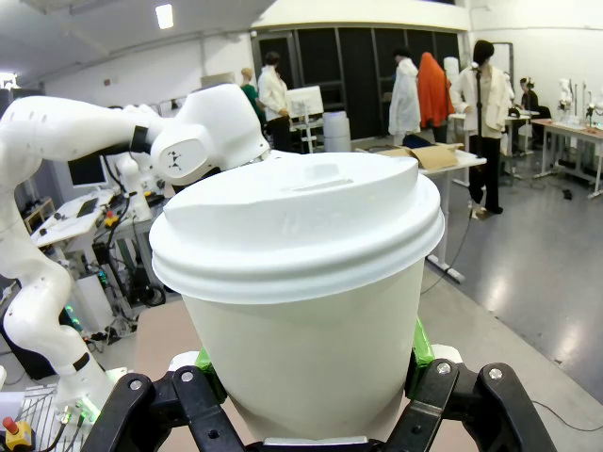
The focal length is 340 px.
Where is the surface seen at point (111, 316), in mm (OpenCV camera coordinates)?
(-1330, 586, 2104)

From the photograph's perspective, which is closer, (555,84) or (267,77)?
(267,77)

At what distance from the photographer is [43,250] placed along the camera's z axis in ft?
6.614

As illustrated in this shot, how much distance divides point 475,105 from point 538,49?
15.272 feet

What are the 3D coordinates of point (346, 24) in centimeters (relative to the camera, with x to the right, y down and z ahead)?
(90.4, -423.9, 607.3)

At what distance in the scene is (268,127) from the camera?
13.846ft

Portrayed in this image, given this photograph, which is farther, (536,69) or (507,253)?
(536,69)

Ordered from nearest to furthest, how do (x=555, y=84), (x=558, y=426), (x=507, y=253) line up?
(x=558, y=426), (x=507, y=253), (x=555, y=84)

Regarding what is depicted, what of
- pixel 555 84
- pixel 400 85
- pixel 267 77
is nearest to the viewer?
pixel 400 85

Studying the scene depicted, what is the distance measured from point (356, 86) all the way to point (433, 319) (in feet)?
19.520

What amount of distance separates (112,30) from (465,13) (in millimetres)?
7811

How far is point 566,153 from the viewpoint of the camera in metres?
4.197

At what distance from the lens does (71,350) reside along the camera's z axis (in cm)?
63.5

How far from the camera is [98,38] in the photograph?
3577 mm

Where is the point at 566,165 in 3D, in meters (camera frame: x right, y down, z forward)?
(3.985, -1.022, 4.000)

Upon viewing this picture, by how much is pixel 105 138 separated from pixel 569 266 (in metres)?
3.083

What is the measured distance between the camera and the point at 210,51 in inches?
219.00

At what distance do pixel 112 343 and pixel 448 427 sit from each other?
6.921 ft

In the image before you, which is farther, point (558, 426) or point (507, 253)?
point (507, 253)

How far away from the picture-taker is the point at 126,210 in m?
2.006

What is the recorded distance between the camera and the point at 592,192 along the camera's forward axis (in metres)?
3.429

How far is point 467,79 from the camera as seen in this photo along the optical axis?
2.775 meters

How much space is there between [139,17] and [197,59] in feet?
7.440
